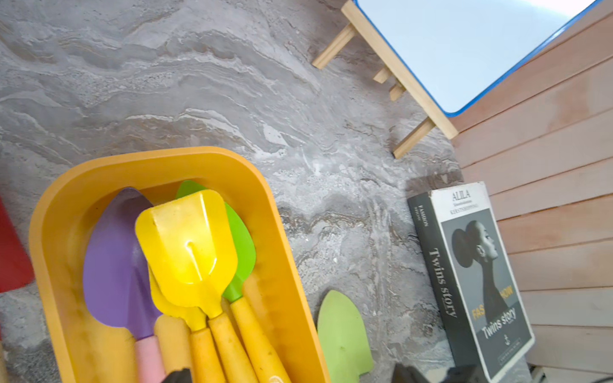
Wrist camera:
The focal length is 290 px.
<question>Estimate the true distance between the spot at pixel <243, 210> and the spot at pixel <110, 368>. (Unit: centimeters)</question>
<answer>15.8 cm.</answer>
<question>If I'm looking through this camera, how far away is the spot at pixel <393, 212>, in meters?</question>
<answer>0.435 m.</answer>
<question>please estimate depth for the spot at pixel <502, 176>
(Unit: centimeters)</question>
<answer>58.0 cm.</answer>
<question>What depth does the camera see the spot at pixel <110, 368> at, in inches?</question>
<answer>7.8 in.</answer>
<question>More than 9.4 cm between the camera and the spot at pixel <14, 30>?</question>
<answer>Yes.</answer>
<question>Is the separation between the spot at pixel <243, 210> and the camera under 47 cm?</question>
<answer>Yes.</answer>
